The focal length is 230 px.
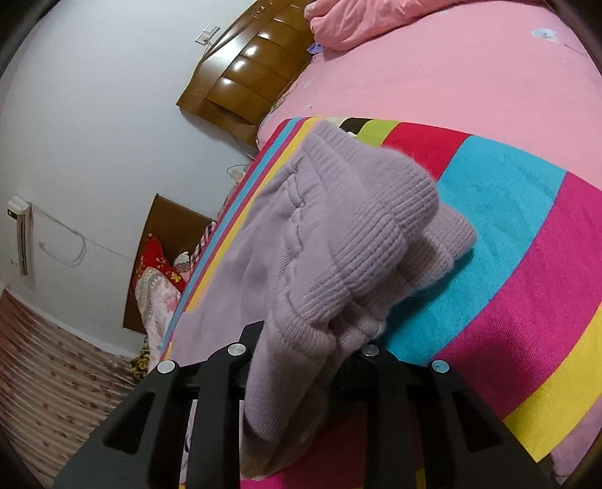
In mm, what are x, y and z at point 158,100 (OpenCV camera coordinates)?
(-926, -959, 1059)

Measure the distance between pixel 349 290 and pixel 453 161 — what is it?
4.86 inches

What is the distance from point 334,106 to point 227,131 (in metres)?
1.086

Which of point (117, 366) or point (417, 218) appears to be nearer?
point (417, 218)

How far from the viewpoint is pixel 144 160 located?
48.17 inches

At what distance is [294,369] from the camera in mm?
63

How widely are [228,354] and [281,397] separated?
1.00 inches

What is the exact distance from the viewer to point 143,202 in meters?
1.362

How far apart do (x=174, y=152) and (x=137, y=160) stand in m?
0.284

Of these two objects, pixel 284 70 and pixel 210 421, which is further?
pixel 284 70

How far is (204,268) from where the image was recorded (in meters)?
0.466

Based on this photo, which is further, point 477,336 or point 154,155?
point 154,155

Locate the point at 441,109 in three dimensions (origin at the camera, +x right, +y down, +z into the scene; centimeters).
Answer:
(17.9, -17.8, 21.9)

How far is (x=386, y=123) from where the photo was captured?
0.189 meters

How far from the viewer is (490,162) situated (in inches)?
3.80

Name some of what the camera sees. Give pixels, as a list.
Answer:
- bed (527,240)
- pants (350,233)

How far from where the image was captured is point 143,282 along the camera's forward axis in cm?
128.9

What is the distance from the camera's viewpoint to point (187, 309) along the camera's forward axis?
0.468 metres
